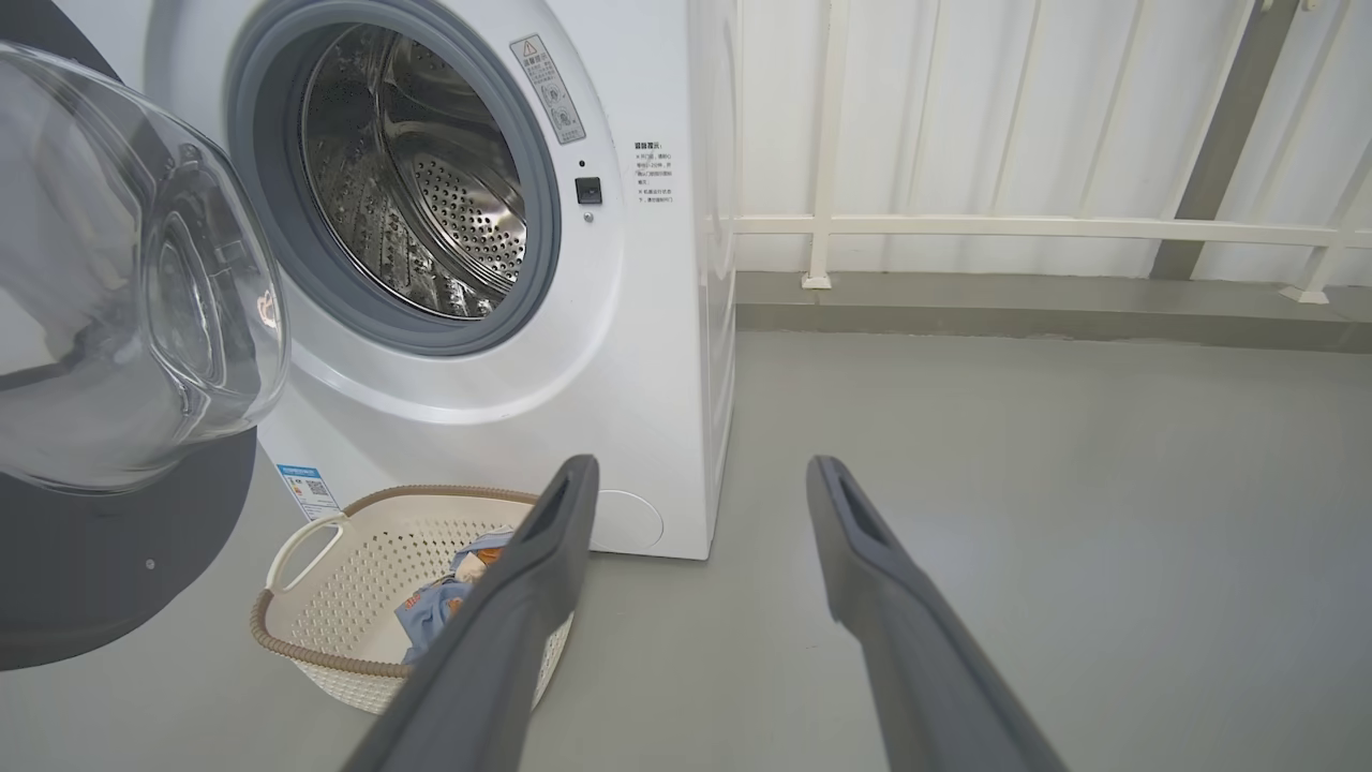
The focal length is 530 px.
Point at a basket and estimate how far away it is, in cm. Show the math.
Position in the image: (326, 623)
Endpoints: (302, 670), (436, 486)
Size in pixels = sqrt((436 - 302)^2 + (670 - 486)^2) = 228 px
True size ≈ 21.6 cm
Distance = focal length * true size / size in pixels = 530 * 21.6 / 228 = 50.2 cm
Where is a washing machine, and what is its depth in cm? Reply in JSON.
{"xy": [478, 143], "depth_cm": 71.5}
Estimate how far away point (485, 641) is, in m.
0.062
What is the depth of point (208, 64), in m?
0.436
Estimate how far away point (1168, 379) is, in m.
0.974
